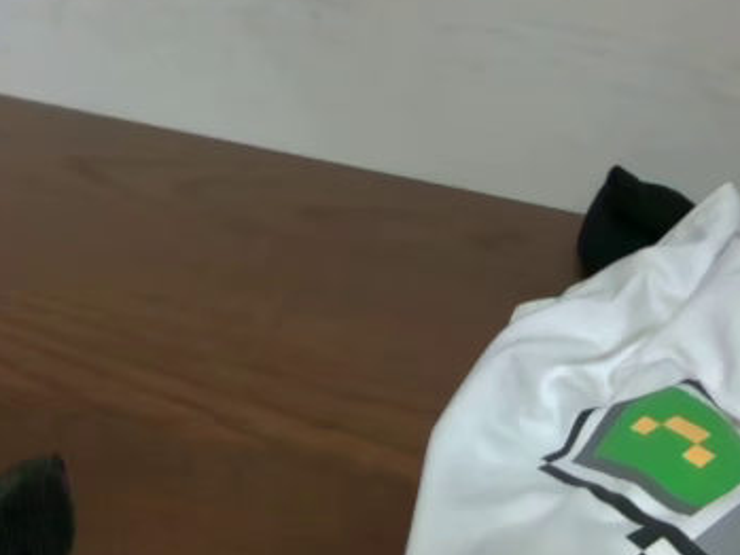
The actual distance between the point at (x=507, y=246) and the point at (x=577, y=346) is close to 181 mm.
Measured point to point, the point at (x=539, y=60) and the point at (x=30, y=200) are 402 mm apart.
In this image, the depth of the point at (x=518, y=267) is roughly 511 mm.
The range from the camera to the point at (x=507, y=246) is 536 mm.
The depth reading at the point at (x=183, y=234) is 492 mm.
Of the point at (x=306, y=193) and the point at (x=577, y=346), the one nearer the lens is the point at (x=577, y=346).
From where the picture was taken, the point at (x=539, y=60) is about 551 mm away.
